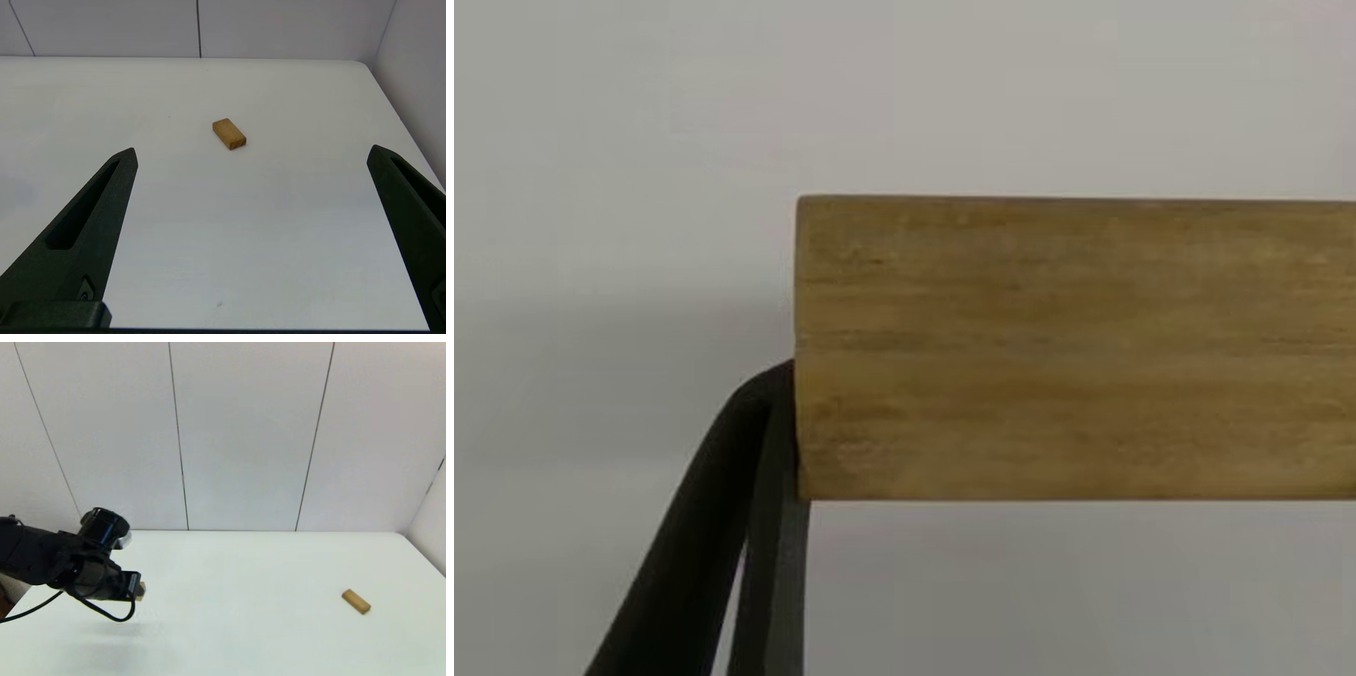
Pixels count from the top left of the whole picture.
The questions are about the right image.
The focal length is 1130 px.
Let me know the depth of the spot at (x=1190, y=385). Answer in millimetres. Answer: 113 millimetres
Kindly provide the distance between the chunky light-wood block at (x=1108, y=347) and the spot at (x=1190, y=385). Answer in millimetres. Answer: 9 millimetres
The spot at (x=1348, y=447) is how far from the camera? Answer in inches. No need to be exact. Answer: 4 inches
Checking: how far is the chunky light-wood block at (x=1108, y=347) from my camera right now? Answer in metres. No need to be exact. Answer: 0.11 metres
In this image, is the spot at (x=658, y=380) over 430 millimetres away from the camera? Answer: no
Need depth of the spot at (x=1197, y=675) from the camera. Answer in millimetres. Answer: 242 millimetres
